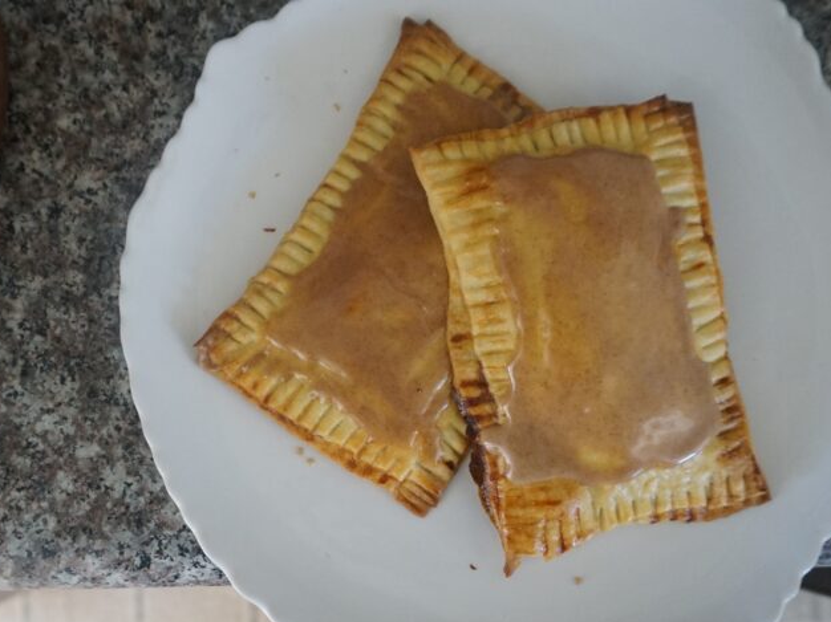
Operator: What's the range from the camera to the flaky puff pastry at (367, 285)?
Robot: The flaky puff pastry at (367, 285) sits about 42.4 centimetres away.
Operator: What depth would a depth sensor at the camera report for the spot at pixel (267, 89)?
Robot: Maybe 43.6 centimetres.
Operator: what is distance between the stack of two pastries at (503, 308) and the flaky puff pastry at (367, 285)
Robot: Looks like 4.3 centimetres.
